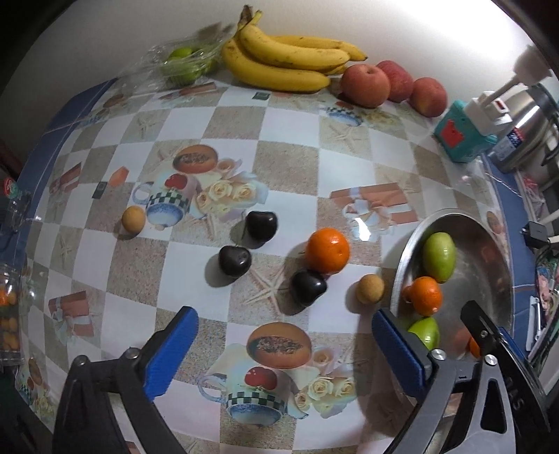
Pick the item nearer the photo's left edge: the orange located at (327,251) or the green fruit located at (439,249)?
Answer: the orange
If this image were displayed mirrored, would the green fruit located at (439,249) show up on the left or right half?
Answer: left
